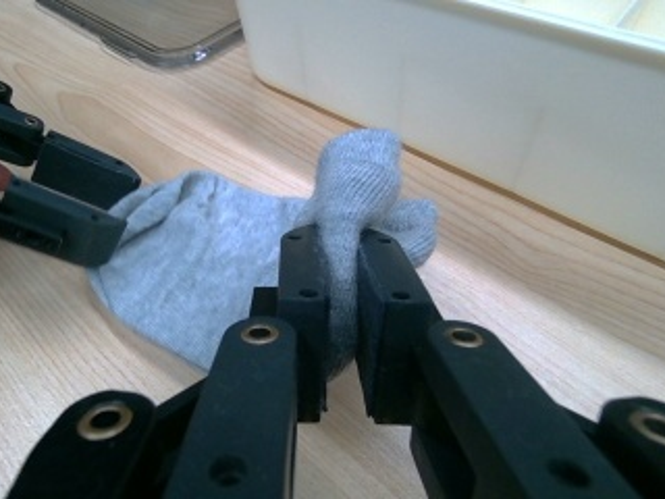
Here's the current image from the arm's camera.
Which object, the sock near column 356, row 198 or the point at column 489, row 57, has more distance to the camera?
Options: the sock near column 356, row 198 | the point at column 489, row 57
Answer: the point at column 489, row 57
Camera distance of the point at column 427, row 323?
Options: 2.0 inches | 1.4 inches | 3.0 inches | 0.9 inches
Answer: 3.0 inches
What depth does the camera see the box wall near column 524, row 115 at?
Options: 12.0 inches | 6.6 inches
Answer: 6.6 inches
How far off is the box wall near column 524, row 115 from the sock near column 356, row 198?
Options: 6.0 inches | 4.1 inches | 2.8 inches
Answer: 4.1 inches
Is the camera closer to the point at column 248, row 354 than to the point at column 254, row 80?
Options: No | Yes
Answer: Yes
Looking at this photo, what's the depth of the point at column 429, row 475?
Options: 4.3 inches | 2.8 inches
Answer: 2.8 inches
